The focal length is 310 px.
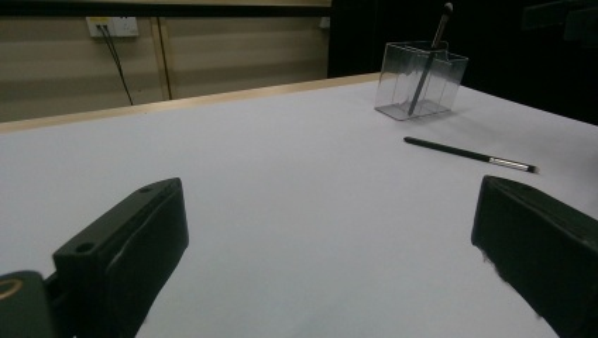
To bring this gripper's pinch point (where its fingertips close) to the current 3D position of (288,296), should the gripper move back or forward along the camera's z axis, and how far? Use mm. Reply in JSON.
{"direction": "forward", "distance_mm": 81}

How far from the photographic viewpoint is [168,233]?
3.11 inches

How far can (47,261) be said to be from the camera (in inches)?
8.05

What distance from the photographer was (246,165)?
0.323 m

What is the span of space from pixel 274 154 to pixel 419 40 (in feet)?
3.350

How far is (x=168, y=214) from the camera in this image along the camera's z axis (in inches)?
3.11

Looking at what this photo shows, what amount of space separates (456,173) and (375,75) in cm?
46.0

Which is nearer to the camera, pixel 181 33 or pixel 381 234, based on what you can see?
pixel 381 234

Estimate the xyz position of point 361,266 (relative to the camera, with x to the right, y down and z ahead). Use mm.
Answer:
(44, 70, 218)

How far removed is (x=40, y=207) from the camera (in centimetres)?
24.7

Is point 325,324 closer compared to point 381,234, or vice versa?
point 325,324

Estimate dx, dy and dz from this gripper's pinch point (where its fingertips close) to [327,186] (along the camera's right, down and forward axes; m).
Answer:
(0.018, 0.009, 0.188)

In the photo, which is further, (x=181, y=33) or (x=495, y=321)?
(x=181, y=33)

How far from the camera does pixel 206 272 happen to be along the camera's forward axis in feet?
0.675

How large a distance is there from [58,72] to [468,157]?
1.445 m

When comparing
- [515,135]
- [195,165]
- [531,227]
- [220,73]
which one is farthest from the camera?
[220,73]

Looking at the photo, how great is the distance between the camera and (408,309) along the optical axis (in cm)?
19.2

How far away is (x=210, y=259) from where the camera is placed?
21.5 centimetres

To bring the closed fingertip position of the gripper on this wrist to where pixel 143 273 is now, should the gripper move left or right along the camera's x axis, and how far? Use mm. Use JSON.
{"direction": "left", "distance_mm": 44}

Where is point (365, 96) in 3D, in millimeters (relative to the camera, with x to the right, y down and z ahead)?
(118, -130, 544)

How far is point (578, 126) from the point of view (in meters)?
0.482

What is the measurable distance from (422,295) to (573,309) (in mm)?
153

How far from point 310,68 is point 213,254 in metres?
1.783

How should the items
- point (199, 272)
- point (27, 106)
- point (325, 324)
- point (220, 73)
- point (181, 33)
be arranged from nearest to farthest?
1. point (325, 324)
2. point (199, 272)
3. point (27, 106)
4. point (181, 33)
5. point (220, 73)

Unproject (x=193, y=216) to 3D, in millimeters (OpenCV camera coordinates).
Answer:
(-87, 39, 252)

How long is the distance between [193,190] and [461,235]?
9.30 inches

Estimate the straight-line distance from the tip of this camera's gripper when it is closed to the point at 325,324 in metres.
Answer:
0.108
